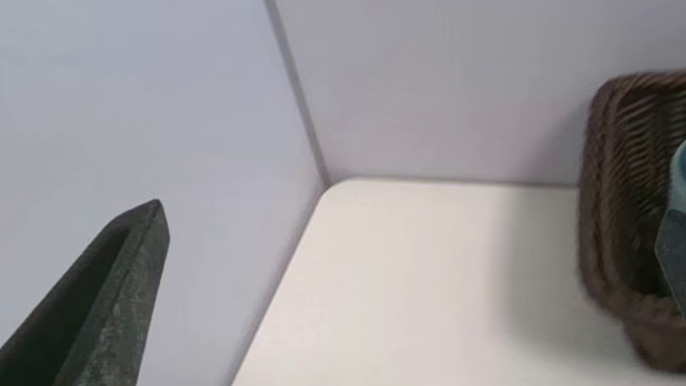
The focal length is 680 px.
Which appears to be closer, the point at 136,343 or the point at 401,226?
the point at 136,343

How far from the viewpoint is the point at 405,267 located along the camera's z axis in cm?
49.8

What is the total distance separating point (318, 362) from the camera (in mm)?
453

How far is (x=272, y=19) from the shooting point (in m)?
0.503

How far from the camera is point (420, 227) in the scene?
1.718 ft

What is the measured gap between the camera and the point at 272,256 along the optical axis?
515mm

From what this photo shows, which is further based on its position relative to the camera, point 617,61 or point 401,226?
point 401,226

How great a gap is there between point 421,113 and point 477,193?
0.256 ft

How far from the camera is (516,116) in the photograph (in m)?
0.499

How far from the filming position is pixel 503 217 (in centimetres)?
51.3

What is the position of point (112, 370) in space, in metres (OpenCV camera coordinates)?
(-0.031, 0.024, 0.090)

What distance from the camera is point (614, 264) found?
0.334 m

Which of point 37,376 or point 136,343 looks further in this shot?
point 136,343

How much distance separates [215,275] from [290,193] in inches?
4.62

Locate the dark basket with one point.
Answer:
[623, 284]

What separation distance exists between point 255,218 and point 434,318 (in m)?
0.146

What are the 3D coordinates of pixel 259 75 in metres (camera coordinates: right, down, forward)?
(-0.059, -0.082, 0.487)

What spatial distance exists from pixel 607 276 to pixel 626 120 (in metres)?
0.145
